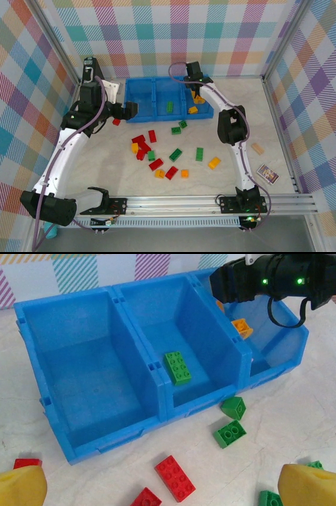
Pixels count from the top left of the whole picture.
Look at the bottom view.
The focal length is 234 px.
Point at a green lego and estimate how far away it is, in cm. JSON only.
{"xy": [178, 367], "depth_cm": 44.5}
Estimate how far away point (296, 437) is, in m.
0.447
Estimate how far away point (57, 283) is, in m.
0.490
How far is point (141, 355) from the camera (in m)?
0.338
